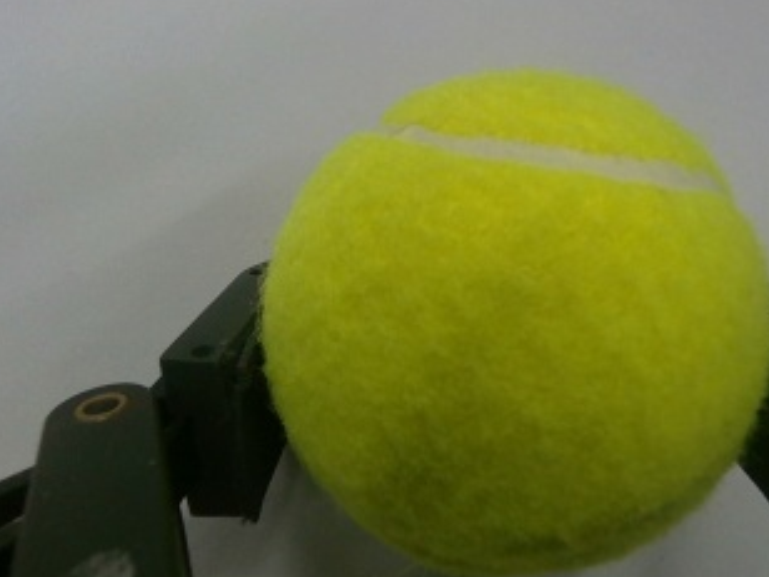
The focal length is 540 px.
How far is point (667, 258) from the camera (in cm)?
4.4
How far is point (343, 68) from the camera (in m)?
0.134
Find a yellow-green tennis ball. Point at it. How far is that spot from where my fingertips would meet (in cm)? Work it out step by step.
Where the fingertips would meet: at (483, 294), depth ≈ 11.2 cm
Yellow-green tennis ball: at (515, 323), depth ≈ 4.2 cm
Forward = object depth - fingertip depth = 4.2 - 11.2 = -7.0 cm
Right of the fingertips ≈ -0.4 cm
Down from the fingertips ≈ 0.1 cm
Total distance = √(forward² + right² + down²) = √((-7.0)² + (-0.4)² + 0.1²) = 7.0 cm
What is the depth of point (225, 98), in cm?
12.5
